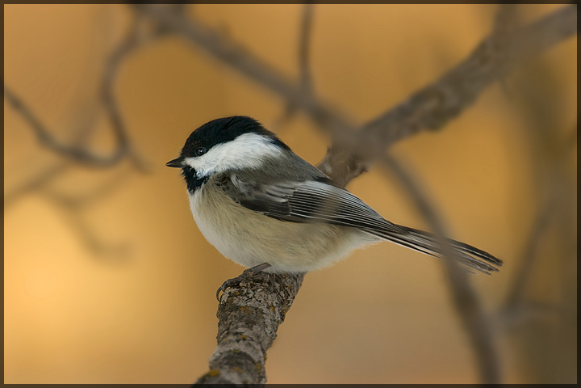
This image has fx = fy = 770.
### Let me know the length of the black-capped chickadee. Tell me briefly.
My estimate is 12.7cm.

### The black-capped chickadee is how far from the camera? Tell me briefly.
I'd say 28.5cm.

